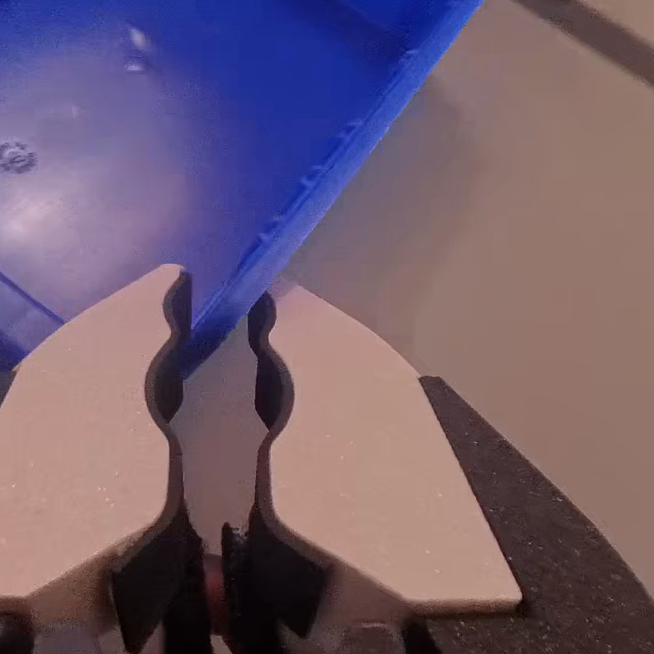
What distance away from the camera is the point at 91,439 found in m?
0.078

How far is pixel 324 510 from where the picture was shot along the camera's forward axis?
0.075 metres

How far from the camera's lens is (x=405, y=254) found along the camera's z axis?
10.79 inches

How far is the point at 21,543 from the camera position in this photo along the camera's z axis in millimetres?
64

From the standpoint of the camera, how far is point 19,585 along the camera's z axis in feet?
0.197

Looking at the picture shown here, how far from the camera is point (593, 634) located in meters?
0.068

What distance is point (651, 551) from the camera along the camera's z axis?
255mm

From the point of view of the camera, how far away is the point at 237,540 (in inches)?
7.18
